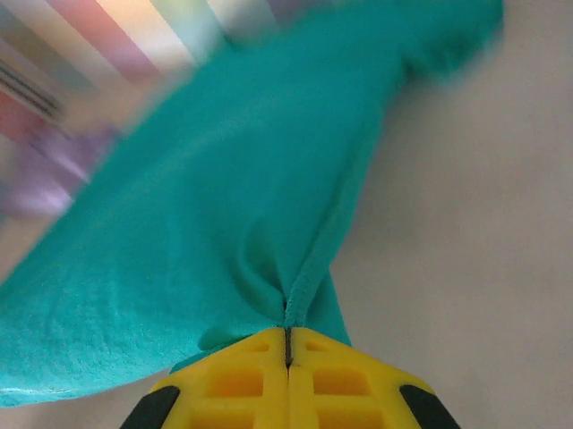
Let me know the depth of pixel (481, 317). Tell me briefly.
The estimated depth of pixel (481, 317) from the camera is 0.280 m.

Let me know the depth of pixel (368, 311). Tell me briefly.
The estimated depth of pixel (368, 311) from the camera is 0.319 m.

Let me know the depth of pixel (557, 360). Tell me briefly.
The estimated depth of pixel (557, 360) from the camera is 0.250 m.

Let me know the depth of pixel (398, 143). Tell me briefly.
The estimated depth of pixel (398, 143) from the camera is 0.379 m.

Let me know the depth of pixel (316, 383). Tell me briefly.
The estimated depth of pixel (316, 383) from the camera is 0.070 m.

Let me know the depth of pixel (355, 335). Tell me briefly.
The estimated depth of pixel (355, 335) from the camera is 0.315 m.

